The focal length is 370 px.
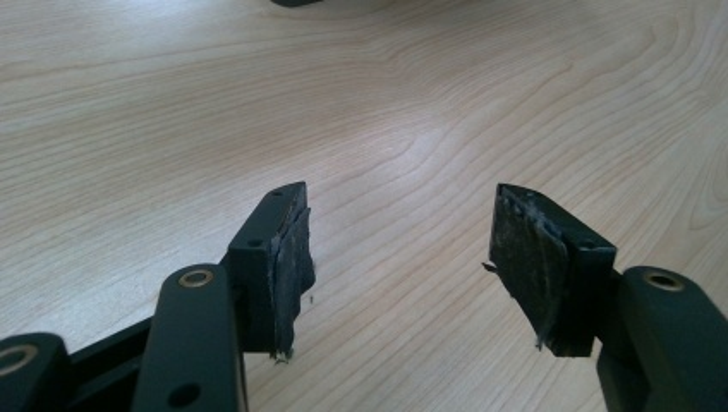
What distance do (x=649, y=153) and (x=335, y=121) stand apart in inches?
8.51

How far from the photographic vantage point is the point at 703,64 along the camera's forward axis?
1.069ft

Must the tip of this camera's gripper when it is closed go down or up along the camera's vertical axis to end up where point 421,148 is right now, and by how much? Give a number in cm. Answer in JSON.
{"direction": "up", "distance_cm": 3.1}

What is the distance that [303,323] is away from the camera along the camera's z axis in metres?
0.135

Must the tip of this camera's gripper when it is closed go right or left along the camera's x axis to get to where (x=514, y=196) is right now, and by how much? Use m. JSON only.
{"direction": "right", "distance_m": 0.028}

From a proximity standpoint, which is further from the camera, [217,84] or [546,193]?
[546,193]

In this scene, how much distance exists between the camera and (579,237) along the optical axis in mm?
73

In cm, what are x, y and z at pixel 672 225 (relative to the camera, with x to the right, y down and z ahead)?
(18.7, 1.2, 22.4)

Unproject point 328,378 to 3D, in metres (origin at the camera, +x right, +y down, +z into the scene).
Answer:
(-0.012, 0.061, 0.130)

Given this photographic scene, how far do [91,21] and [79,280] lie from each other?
0.365ft

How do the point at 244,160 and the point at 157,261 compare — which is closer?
the point at 157,261

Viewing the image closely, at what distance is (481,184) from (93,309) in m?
0.168

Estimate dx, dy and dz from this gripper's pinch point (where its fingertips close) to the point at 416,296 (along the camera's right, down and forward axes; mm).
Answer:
(12, 35, 42)

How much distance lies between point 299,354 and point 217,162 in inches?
3.18

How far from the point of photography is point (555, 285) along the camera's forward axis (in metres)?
0.076

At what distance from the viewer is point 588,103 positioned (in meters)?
0.247

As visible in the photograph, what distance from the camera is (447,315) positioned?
0.154m

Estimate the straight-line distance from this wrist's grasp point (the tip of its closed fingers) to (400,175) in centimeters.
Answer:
6.6

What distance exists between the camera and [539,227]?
0.081 meters

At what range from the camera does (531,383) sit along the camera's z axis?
0.154m

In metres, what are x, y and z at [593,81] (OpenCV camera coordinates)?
(0.161, -0.088, 0.260)

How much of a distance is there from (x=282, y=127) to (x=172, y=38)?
6.4 cm

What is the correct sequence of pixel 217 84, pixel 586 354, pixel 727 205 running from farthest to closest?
pixel 727 205, pixel 217 84, pixel 586 354

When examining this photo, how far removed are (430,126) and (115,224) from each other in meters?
0.145

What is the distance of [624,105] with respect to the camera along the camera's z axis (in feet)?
0.853

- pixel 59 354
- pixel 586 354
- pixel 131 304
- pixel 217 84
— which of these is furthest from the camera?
pixel 217 84

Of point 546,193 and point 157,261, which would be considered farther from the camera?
point 546,193
